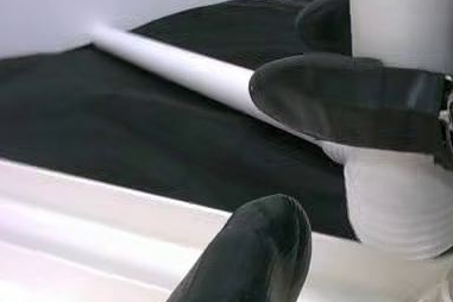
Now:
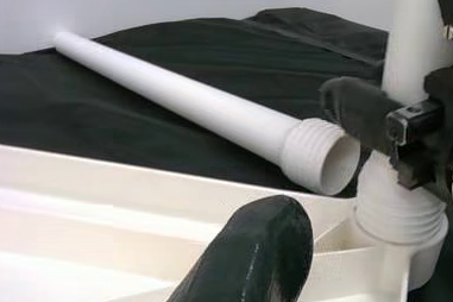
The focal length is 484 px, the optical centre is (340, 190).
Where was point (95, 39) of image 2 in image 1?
[132, 30]
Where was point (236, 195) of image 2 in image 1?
hidden
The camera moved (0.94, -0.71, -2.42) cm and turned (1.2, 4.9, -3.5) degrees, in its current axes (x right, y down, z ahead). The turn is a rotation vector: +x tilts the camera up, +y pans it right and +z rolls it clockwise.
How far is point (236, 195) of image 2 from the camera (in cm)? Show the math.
Same point in image 1: hidden, so can't triangulate
Depth ~ 28.9 cm
